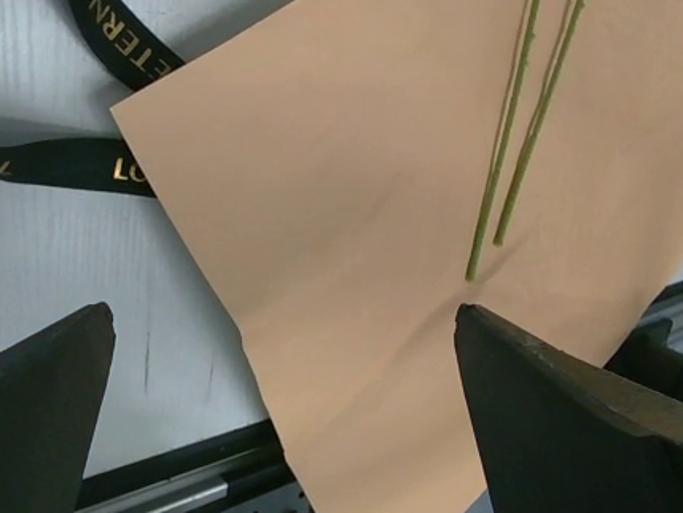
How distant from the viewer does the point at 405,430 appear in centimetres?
49.8

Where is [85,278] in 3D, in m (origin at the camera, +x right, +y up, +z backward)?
(-0.115, -0.010, -0.276)

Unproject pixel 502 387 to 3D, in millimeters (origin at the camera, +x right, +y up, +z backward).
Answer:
(30, -24, -122)

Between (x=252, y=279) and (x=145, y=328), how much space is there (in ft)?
0.192

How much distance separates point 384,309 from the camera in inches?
16.80

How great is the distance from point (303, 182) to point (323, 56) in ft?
0.208

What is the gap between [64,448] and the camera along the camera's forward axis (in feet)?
0.381

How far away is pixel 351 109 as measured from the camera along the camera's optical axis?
334mm

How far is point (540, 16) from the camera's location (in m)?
0.425

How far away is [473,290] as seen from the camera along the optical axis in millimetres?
500

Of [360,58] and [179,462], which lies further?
[179,462]

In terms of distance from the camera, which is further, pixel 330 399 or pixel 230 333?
pixel 330 399

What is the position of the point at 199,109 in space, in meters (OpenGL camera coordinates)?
(-0.061, 0.063, -0.267)

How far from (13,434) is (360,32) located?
0.892 ft

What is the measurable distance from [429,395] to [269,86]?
0.302 metres

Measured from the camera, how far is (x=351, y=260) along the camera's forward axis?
0.381 meters

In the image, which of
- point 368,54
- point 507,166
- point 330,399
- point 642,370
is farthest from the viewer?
point 642,370

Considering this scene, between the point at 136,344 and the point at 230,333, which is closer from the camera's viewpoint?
the point at 136,344

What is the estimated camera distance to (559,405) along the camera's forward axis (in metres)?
0.097

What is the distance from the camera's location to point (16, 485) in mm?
96

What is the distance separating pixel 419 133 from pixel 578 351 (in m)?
0.389

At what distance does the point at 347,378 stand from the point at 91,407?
0.987ft

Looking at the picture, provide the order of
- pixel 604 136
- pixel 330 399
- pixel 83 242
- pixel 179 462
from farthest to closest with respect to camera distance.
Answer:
pixel 604 136, pixel 330 399, pixel 179 462, pixel 83 242
